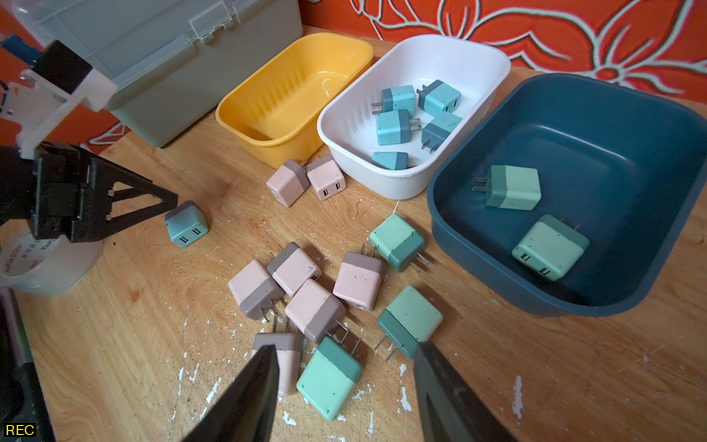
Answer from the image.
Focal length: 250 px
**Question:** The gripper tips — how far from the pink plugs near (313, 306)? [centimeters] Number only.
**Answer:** 14.7

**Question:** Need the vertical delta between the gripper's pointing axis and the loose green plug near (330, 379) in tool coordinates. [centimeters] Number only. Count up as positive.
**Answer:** -11.7

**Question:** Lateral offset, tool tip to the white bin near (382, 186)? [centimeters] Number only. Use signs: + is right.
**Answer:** 4.0

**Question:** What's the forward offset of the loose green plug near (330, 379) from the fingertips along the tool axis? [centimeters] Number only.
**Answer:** 6.4

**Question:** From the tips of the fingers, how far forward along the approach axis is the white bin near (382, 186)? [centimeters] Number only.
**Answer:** 20.8

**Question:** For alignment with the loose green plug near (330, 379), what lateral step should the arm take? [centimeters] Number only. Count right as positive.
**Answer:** -1.3

